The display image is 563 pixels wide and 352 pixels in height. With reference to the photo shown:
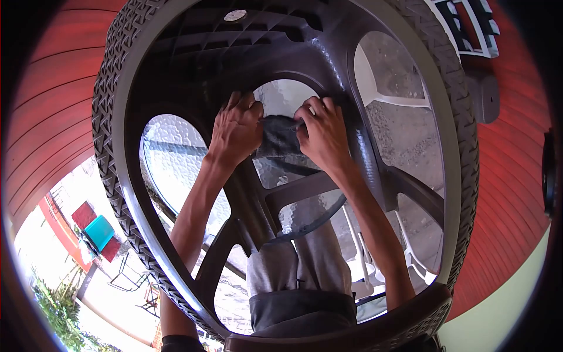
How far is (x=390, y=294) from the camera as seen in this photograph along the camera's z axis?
9.66 inches

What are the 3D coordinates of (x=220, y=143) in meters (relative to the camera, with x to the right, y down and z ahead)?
(-0.097, -0.049, 0.268)

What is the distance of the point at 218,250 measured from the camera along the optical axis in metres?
0.28

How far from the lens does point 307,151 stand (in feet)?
1.04

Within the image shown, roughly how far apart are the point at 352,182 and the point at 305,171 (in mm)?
148

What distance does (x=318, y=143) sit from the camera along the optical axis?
29.4 cm

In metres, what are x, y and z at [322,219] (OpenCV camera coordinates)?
(0.118, 0.129, 0.504)

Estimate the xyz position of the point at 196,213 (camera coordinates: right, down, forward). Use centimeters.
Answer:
(-13.5, 6.2, 25.7)

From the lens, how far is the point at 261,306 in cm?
41.9

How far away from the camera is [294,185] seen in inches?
16.71

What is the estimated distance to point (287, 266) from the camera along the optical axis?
51.1cm

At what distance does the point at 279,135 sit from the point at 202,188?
194 mm

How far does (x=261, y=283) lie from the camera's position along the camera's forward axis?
46.7 cm

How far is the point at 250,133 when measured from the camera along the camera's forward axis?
280mm

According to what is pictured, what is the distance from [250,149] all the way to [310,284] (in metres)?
0.40

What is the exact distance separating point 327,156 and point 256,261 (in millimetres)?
412
